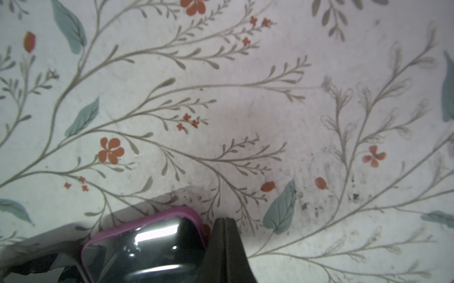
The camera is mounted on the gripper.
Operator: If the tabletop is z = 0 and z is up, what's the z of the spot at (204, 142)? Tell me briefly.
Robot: Its height is 0.000 m.
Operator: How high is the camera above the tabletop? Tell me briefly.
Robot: It's 0.090 m up.
